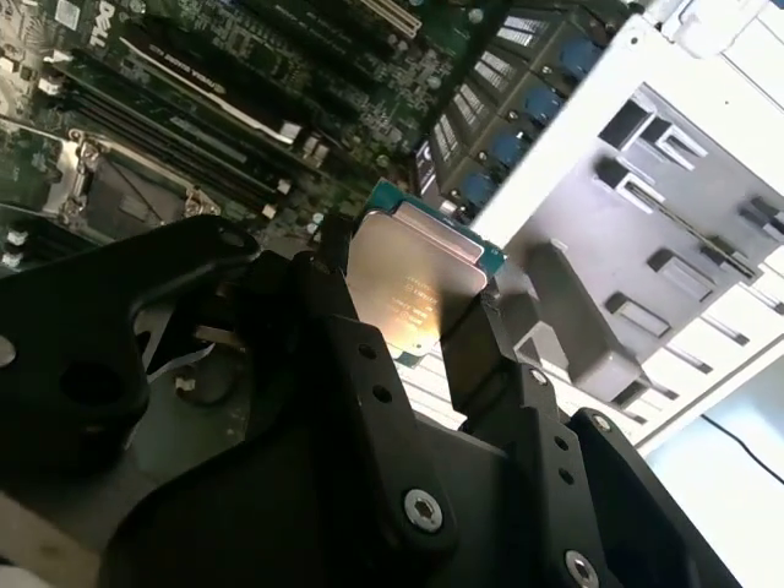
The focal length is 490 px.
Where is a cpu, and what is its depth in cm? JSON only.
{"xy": [410, 282], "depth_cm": 14.3}
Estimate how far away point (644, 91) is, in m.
0.323
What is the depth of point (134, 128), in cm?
30.8
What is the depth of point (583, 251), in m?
0.376
